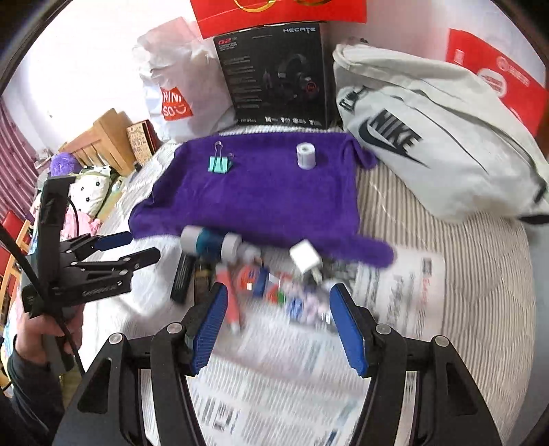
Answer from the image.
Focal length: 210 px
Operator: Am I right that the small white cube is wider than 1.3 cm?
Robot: yes
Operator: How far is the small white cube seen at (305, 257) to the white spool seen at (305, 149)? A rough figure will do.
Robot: 18 cm
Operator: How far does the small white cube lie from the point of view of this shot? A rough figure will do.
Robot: 23 cm
